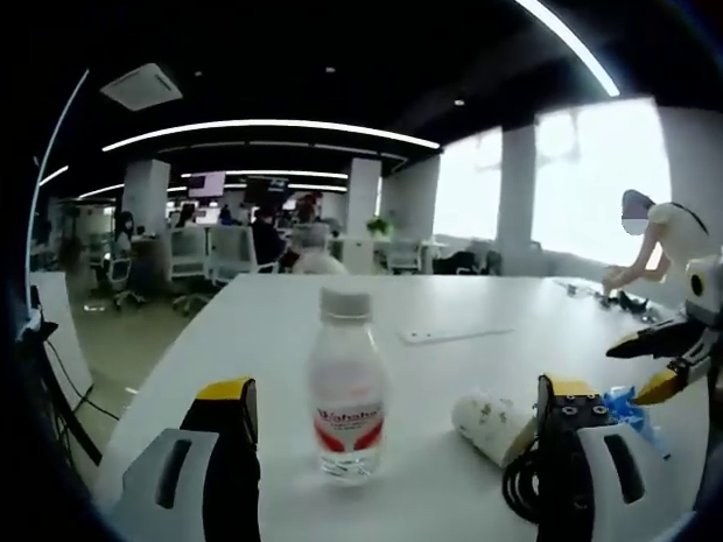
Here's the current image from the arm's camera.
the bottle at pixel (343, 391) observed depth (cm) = 13
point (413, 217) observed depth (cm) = 530
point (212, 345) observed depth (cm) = 37
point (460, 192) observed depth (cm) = 380
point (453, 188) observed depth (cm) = 398
